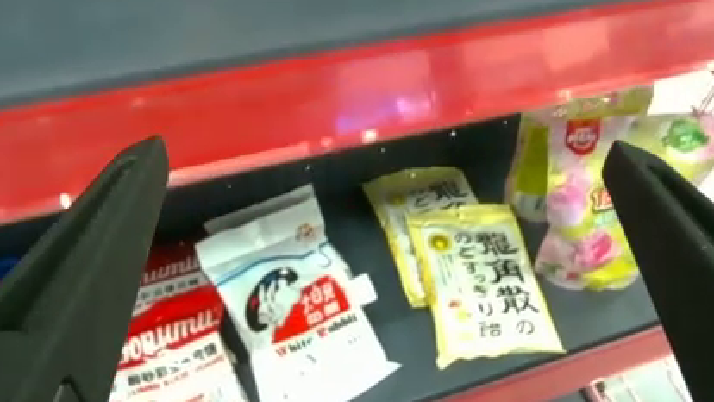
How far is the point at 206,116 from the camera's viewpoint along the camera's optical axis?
0.224 meters

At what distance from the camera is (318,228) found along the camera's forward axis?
63.9 centimetres

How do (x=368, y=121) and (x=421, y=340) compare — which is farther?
(x=421, y=340)

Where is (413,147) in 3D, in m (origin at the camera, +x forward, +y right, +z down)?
(0.730, 0.072, -0.069)

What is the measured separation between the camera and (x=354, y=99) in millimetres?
239

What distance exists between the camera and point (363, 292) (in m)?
0.609

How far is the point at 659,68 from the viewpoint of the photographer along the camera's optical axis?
11.07 inches

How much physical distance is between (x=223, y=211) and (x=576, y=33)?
0.510m

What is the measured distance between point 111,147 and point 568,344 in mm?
532

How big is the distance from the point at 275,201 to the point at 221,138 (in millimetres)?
465

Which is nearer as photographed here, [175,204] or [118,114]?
[118,114]

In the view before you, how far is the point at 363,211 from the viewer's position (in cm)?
71.6

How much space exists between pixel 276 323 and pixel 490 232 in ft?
0.893

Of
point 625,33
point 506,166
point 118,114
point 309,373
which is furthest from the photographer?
point 506,166

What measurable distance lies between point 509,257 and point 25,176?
53.4 cm

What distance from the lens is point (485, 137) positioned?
0.757 meters

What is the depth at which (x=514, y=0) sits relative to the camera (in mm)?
251

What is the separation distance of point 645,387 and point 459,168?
22.96 inches

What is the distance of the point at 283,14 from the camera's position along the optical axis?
0.245 meters

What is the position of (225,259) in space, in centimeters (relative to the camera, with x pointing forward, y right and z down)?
(60.1, -13.9, 6.2)

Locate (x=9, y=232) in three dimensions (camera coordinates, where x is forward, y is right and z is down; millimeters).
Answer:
(610, -379, 34)

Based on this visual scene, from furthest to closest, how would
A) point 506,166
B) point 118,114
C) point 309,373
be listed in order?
point 506,166
point 309,373
point 118,114
